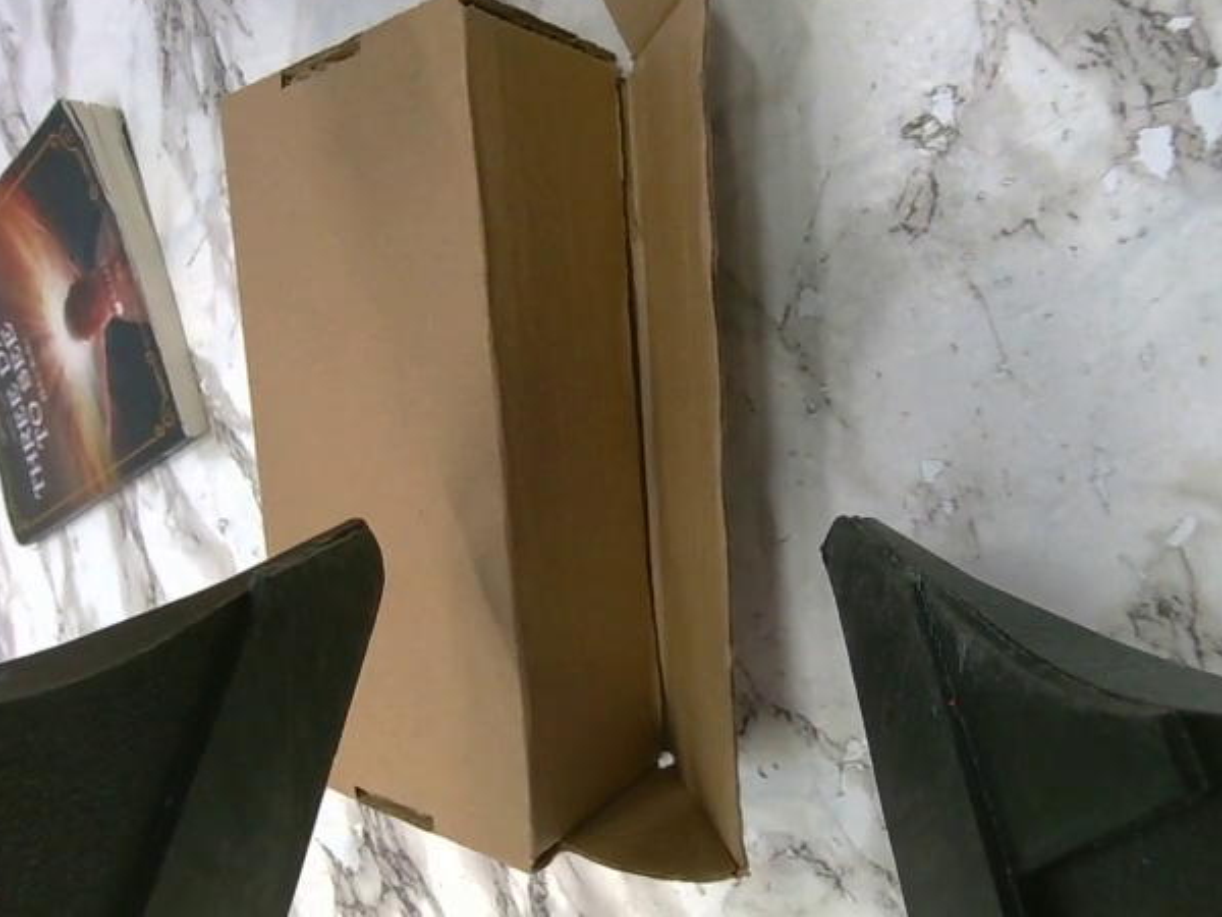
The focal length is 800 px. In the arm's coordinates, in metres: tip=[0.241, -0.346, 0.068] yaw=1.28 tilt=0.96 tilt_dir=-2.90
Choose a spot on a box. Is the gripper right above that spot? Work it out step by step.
Box: pixel (471, 208)
Where the gripper would land: (691, 513)
Gap right in the picture ≈ -0.029 m
Gap up in the picture ≈ 0.063 m
Picture right, in the arm's axes = (cos(yaw), sin(yaw)) = (cos(1.28), sin(1.28)) = (0.287, 0.958)
Picture up, in the arm's axes = (-sin(yaw), cos(yaw)) = (-0.958, 0.287)
Move = gap right × picture right + gap up × picture up = -0.029 × (0.287, 0.958) + 0.063 × (-0.958, 0.287) = (-0.069, -0.010) m
Goal = tip + move = (0.241, -0.346) + (-0.069, -0.010) = (0.172, -0.356) m
Distance to move = √((-0.069)² + (-0.010)²) = 0.070 m
Lined up (within 0.02 m)? 0.070 ≥ 0.02, so no
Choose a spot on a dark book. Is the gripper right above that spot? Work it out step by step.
Dark book: pixel (92, 386)
Where the gripper would land: (691, 513)
Gap right in the picture ≈ -0.318 m
Gap up in the picture ≈ 0.026 m
Picture right, in the arm's axes = (cos(yaw), sin(yaw)) = (cos(1.28), sin(1.28)) = (0.287, 0.958)
Picture up, in the arm's axes = (-sin(yaw), cos(yaw)) = (-0.958, 0.287)
Move = gap right × picture right + gap up × picture up = -0.318 × (0.287, 0.958) + 0.026 × (-0.958, 0.287) = (-0.116, -0.297) m
Goal = tip + move = (0.241, -0.346) + (-0.116, -0.297) = (0.125, -0.643) m
Distance to move = √((-0.116)² + (-0.297)²) = 0.319 m
Lined up (within 0.02 m)? 0.319 ≥ 0.02, so no
